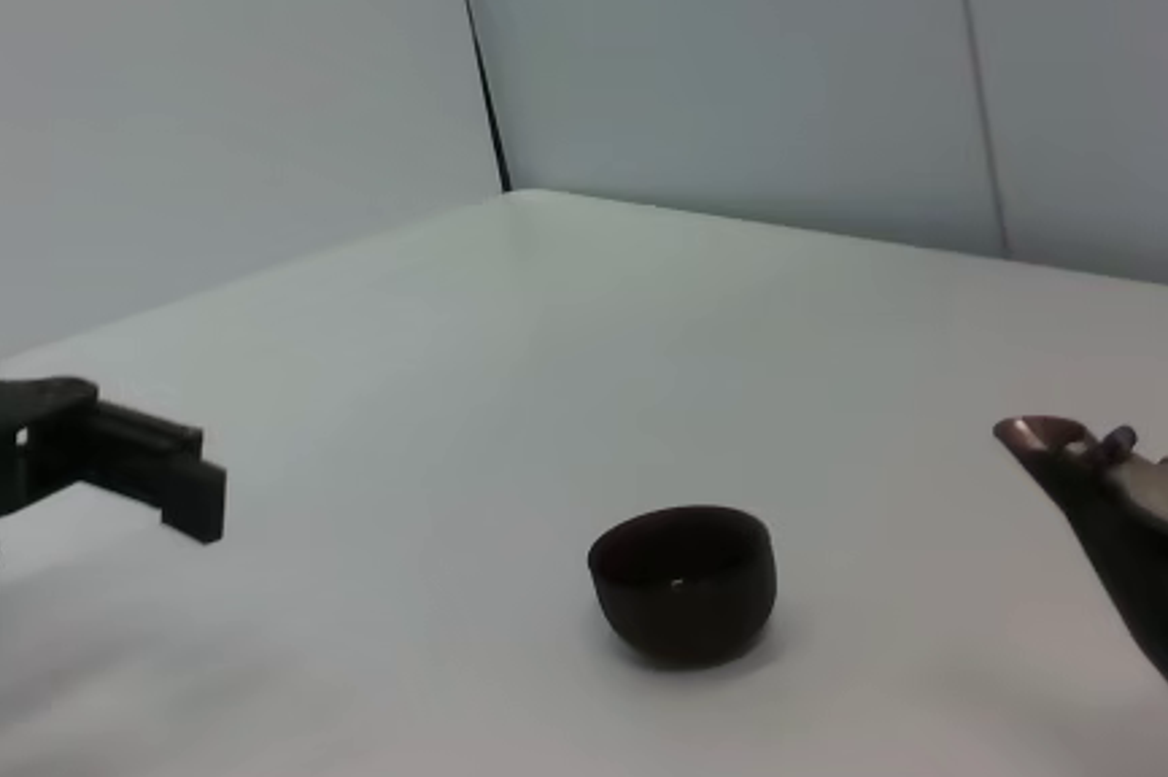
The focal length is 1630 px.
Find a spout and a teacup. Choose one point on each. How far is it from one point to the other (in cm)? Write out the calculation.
Spout: at (1061, 451), depth ≈ 29.9 cm
Teacup: at (686, 576), depth ≈ 47.3 cm
Offset across the image ≈ 7.7 cm
Depth offset = 47.3 - 29.9 = 17.4 cm
Total distance = √(offset across the image² + depth offset²) = √(7.7² + 17.4²) = 19.0 cm
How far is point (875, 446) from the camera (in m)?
0.571
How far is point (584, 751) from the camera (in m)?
0.423
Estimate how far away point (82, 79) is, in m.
0.932
